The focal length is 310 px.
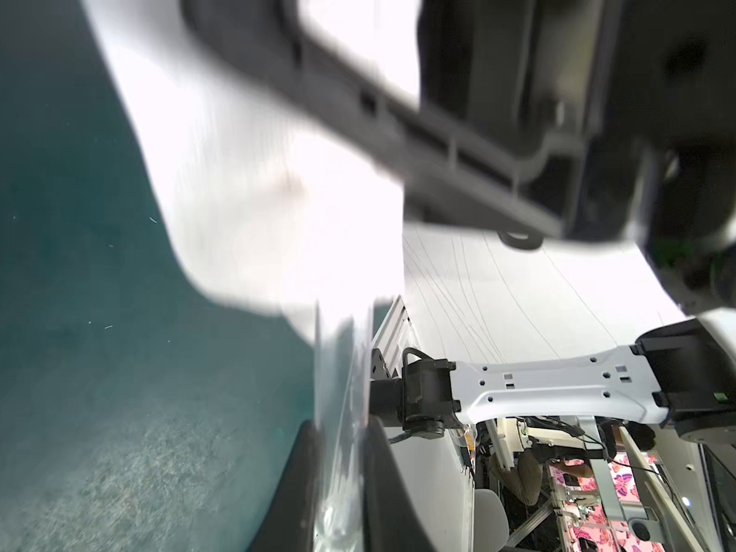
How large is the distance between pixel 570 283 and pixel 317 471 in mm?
667

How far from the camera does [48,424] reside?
16.7cm

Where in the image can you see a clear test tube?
(336, 477)

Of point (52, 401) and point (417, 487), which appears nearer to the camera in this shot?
point (52, 401)

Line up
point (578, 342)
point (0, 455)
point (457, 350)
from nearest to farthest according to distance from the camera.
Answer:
point (0, 455)
point (578, 342)
point (457, 350)

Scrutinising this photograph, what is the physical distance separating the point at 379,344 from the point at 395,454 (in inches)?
6.78

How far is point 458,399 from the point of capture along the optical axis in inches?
16.05

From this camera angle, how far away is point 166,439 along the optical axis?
0.22m

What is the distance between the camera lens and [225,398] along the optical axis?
0.904ft

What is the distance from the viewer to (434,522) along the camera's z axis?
617mm

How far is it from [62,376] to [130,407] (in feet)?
0.16

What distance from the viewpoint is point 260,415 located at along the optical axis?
307mm

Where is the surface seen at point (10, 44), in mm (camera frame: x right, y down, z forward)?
(-249, -151, 185)

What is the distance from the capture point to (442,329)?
0.74 metres

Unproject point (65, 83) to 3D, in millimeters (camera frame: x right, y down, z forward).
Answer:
(-234, -139, 211)

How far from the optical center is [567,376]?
0.38 meters

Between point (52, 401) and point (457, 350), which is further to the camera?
point (457, 350)

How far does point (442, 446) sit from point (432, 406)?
1.362ft

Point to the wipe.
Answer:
(257, 215)
